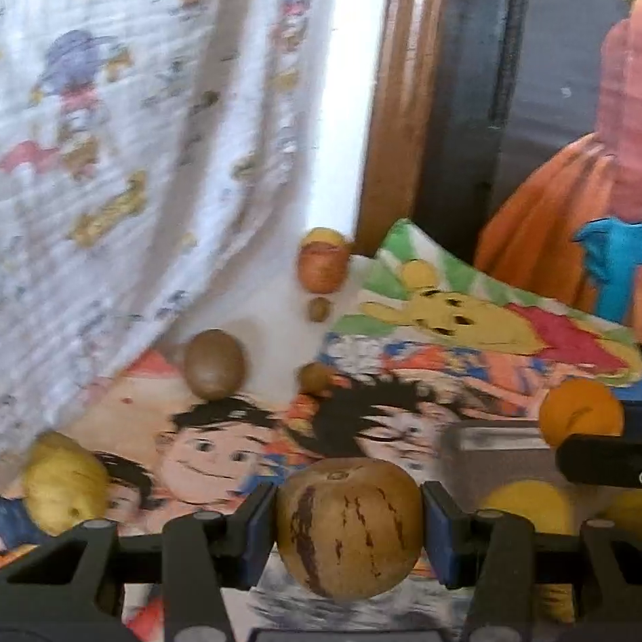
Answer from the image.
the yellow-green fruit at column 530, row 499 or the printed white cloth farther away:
yellow-green fruit
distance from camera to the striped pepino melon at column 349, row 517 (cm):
11.9
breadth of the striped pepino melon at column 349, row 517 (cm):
3.8
